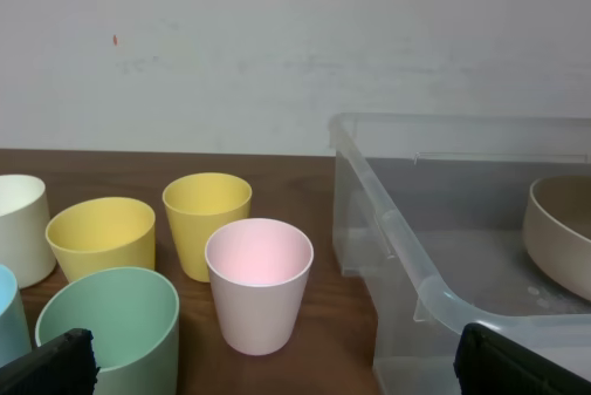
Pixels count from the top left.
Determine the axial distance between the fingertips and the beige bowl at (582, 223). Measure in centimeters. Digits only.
26.4

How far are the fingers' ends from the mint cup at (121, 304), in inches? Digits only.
7.4

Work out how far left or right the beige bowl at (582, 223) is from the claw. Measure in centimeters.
right: 31.5

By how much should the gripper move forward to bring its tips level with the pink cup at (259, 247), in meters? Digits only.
0.189

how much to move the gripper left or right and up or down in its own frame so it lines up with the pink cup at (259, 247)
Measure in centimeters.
left: 0.7; down: 8.7

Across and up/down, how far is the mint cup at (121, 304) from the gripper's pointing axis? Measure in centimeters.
left: 9.7; down: 9.4

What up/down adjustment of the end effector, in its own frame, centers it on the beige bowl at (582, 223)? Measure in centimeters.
down: 10.4

